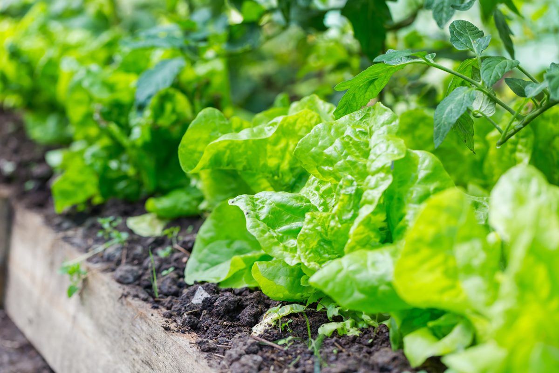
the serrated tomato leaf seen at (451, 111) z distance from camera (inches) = 25.0
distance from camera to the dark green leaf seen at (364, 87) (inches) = 27.9
